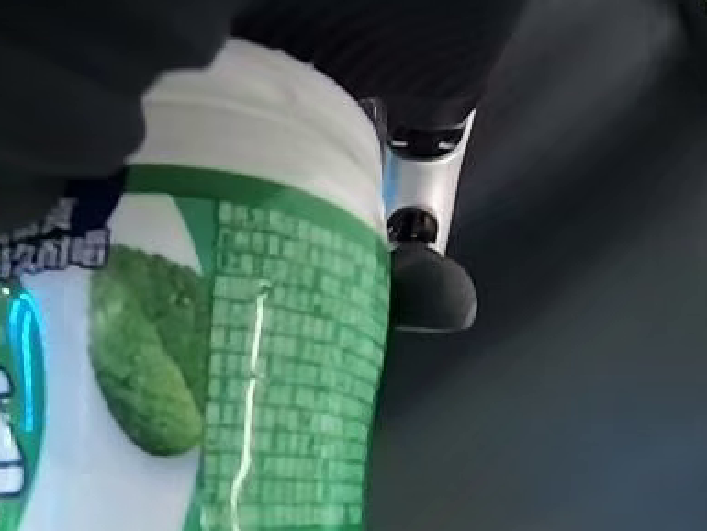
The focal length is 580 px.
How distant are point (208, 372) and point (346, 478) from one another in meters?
0.024

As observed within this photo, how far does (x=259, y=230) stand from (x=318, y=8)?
24 millimetres

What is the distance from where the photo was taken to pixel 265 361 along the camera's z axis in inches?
2.43

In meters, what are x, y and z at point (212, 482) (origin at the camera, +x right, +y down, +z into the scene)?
(-0.015, 0.023, 0.056)

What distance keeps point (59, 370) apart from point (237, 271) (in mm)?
22

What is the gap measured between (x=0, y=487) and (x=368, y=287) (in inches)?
1.97

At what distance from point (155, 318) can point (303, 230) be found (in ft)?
0.066

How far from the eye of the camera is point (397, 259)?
113 mm

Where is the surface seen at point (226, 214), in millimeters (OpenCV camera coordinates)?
(-14, -6, 62)

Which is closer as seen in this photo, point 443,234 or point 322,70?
point 322,70

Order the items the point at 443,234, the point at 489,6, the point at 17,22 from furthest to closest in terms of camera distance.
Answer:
the point at 443,234 → the point at 489,6 → the point at 17,22

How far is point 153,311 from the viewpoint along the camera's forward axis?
0.058 meters

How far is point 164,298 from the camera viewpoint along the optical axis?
0.191ft

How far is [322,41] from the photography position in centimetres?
7.1

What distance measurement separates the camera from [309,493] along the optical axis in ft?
0.206

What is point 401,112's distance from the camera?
0.091 metres

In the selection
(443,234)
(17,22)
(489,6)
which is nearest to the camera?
(17,22)

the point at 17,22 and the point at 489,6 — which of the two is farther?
the point at 489,6

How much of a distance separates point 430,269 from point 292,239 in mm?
51

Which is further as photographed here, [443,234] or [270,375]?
[443,234]

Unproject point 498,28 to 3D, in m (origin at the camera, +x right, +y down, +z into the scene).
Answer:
(0.017, -0.028, 0.079)

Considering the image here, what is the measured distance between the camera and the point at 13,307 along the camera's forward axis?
59 mm

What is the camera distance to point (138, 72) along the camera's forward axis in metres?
0.055
